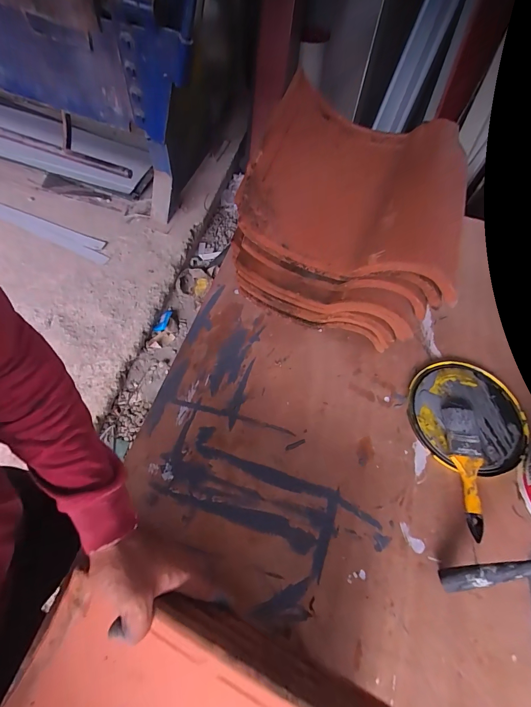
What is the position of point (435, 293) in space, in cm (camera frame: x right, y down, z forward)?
(22.5, -7.9, 43.2)

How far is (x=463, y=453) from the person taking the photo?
507mm

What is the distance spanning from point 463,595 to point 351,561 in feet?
0.49

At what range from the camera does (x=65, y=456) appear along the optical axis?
0.949 ft

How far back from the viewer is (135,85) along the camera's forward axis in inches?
43.83

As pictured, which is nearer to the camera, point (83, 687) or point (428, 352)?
point (83, 687)

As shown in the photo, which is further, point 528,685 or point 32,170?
point 32,170

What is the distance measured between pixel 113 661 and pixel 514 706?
1.535ft

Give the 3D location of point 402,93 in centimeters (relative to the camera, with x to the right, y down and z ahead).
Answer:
(65.0, -123.7, 155.6)

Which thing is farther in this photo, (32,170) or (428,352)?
(32,170)

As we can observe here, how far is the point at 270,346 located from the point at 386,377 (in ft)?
0.71

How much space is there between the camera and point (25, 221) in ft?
5.24

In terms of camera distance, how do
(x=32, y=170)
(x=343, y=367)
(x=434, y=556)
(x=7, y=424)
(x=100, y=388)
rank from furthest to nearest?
(x=32, y=170) > (x=100, y=388) > (x=343, y=367) > (x=434, y=556) > (x=7, y=424)

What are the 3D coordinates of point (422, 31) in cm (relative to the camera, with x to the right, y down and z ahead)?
(66.6, -136.6, 138.8)

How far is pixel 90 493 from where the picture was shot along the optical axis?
0.945 ft

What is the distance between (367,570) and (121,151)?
2068 millimetres

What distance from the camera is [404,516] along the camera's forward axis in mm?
486

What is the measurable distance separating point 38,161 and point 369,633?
2.13 metres

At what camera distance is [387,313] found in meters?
0.47

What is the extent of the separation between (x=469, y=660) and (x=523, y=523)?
0.655ft

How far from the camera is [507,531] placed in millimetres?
480

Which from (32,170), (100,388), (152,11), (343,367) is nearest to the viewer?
(343,367)

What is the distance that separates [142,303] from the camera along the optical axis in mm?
1480
